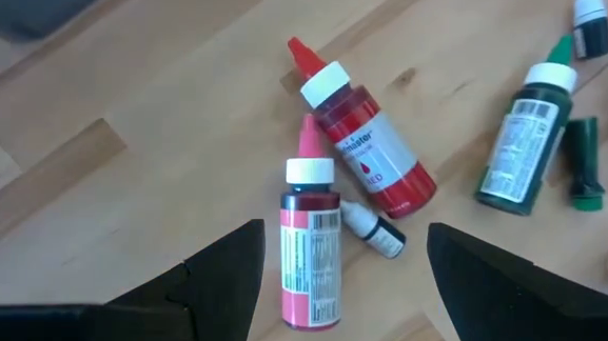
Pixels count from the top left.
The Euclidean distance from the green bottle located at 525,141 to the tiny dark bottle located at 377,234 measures 105 mm.
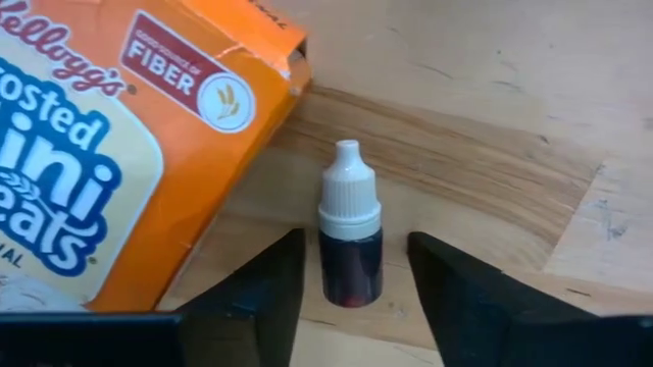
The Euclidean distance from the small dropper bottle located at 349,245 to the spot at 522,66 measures 64 mm.
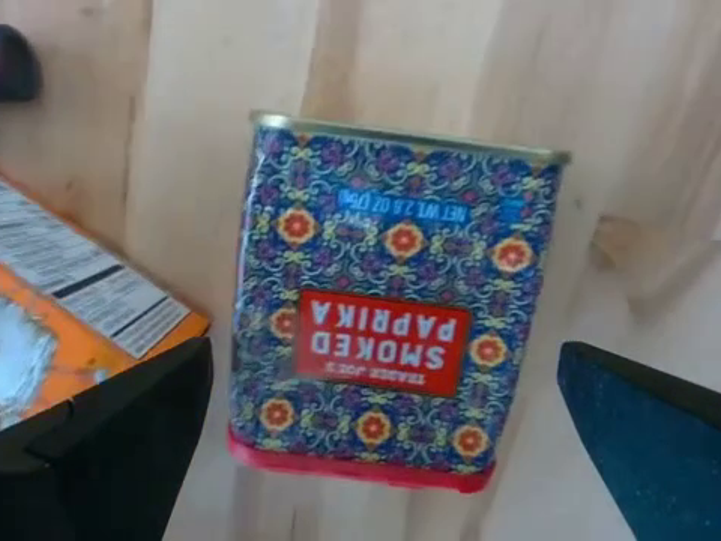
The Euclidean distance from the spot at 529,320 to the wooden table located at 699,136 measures 81 mm.
